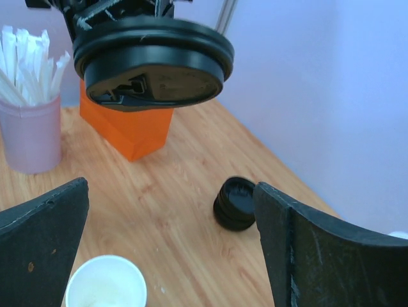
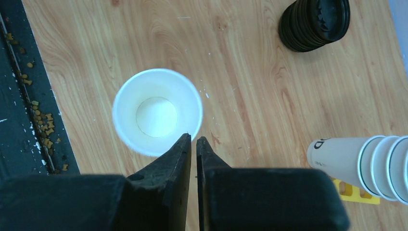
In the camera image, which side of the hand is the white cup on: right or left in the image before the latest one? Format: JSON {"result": "left"}
